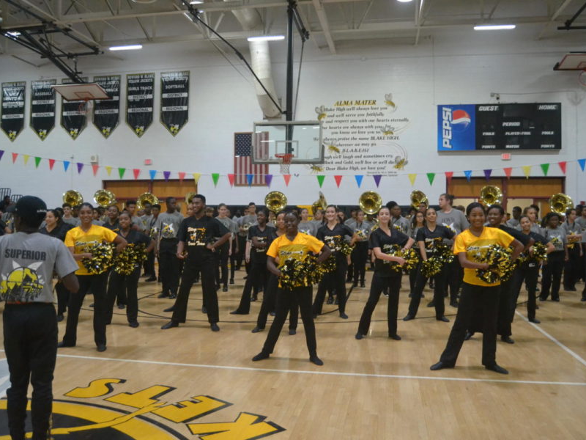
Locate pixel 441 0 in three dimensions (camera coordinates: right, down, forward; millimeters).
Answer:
(4565, -6759, 14944)

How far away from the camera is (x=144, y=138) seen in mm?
16869

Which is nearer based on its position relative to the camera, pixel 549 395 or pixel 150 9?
pixel 549 395

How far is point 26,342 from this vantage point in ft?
10.0

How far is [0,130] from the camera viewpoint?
18.0 m

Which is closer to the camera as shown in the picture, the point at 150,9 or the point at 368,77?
the point at 150,9

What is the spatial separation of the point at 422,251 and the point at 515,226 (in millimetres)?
4110

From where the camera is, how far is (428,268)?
22.5 feet

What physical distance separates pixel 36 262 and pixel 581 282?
42.5ft

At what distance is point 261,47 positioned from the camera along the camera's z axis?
15142 millimetres

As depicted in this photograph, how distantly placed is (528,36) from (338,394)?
1442cm

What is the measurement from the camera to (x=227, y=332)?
21.8 feet

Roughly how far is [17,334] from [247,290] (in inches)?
193

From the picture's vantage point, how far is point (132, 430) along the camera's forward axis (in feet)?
11.5

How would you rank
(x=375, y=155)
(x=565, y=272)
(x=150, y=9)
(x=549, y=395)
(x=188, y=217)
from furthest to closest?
(x=375, y=155), (x=150, y=9), (x=565, y=272), (x=188, y=217), (x=549, y=395)

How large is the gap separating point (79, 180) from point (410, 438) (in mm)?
16615

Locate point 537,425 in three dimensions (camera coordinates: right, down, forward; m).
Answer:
(1.87, 1.58, 3.74)

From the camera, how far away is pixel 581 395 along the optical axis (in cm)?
443

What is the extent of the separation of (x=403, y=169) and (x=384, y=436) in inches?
499

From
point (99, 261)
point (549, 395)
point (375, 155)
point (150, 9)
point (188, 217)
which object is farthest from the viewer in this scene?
point (375, 155)

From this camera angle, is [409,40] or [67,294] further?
[409,40]

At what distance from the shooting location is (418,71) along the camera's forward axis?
50.3 ft

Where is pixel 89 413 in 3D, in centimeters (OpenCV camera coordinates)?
(-162, 154, 378)
